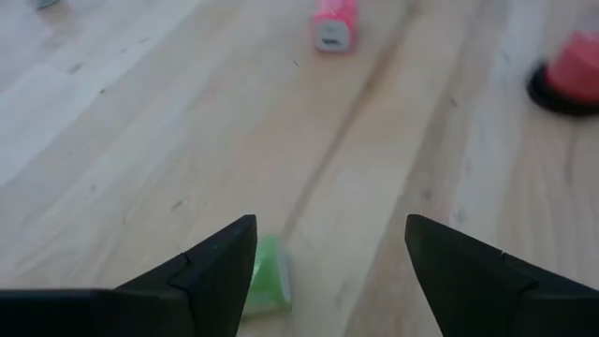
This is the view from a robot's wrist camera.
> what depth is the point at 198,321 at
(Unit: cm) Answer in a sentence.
The camera's distance to the point at 198,321 comes out to 6.2 cm.
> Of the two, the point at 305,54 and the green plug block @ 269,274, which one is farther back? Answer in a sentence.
Between the point at 305,54 and the green plug block @ 269,274, the more distant from the lens is the point at 305,54.
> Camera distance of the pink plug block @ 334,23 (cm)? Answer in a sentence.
From where the picture was taken, the pink plug block @ 334,23 is about 20.3 cm away.
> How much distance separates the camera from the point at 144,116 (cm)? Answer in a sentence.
The point at 144,116 appears at a camera distance of 21.1 cm.
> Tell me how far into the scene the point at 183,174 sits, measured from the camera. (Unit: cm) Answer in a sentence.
In this image, the depth of the point at 183,174 is roughly 18.0 cm.
